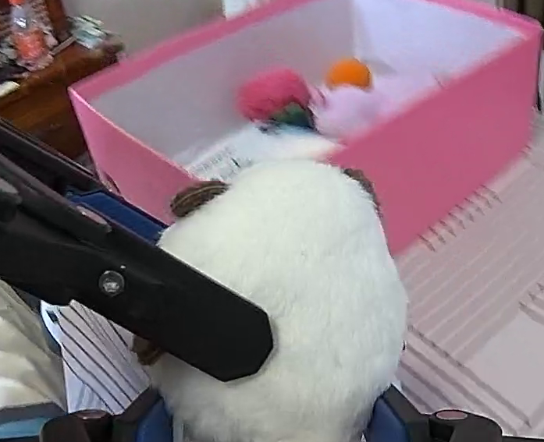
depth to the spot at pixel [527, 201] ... 398 mm
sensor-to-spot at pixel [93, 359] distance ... 333 mm
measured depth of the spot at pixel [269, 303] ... 122 mm
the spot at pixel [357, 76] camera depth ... 501 mm
